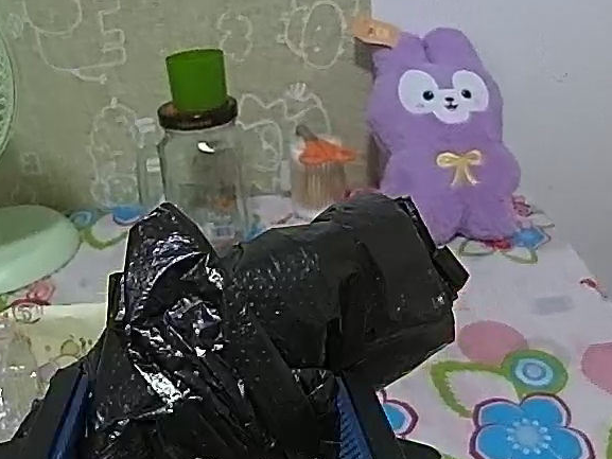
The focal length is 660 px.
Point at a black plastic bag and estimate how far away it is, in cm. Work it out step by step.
Position in the image: (217, 365)
Edge pixels: (127, 246), (323, 455)
Apparent size = √((323 − 127)² + (455 − 246)²) = 287 px
Actual size ≈ 4.9 cm
Depth = focal length × actual size / apparent size = 660 × 4.9 / 287 = 11.3 cm
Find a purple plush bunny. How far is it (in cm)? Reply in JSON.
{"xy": [436, 106], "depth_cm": 57.9}
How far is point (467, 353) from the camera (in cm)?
43.7
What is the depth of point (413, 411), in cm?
39.4
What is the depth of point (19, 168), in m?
0.74
